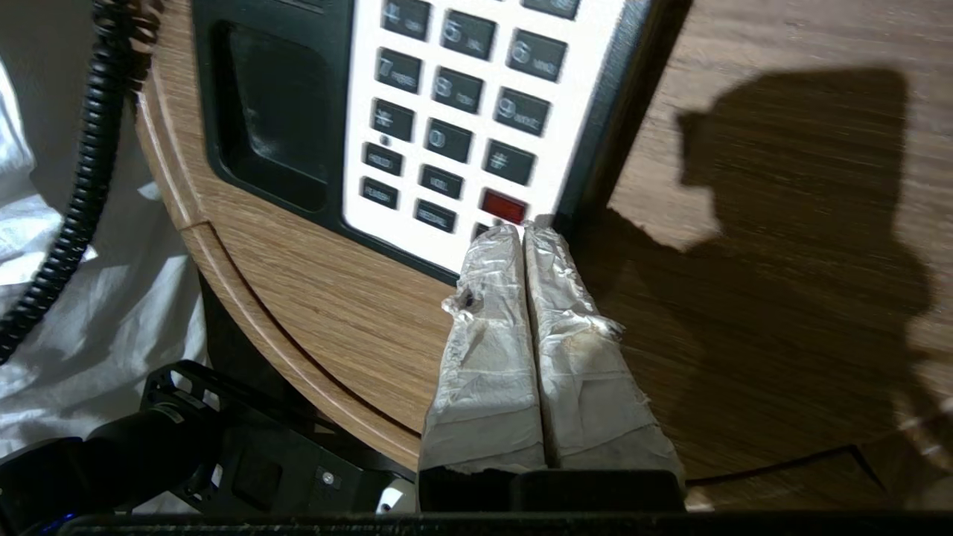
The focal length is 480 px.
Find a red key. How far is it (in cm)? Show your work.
Location: (505, 206)
Endpoints: (483, 199), (524, 215)
Apparent size = sqrt((524 - 483)**2 + (215 - 199)**2) = 44 px
Physical size ~ 1.3 cm
Distance from the camera = focal length * physical size / apparent size = 480 * 1.3 / 44 = 14.2 cm
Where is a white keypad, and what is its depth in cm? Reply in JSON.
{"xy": [446, 112], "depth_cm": 13.7}
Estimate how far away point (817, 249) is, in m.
0.141
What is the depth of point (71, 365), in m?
0.540
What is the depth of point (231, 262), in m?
0.237
